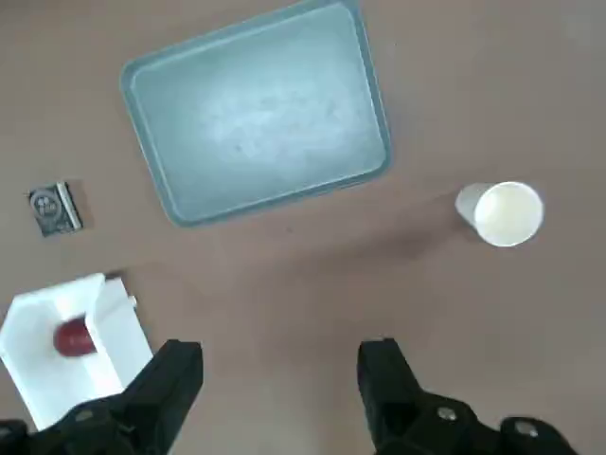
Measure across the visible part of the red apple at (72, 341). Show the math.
Actual span ≈ 5.4 cm
Edges: (66, 323), (77, 356)
Span in the image = √((77 − 66)² + (356 − 323)²) = 35 px
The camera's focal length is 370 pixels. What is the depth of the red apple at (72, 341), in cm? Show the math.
Distance = focal length × actual span / span in the image = 370 × 5.4 / 35 = 57.1 cm
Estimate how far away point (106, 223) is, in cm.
57.9
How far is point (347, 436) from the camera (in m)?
0.636
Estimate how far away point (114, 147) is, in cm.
55.2
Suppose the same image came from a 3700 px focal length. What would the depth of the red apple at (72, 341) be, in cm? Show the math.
Distance = focal length × actual span / span in the image = 3700 × 5.4 / 35 = 570.9 cm
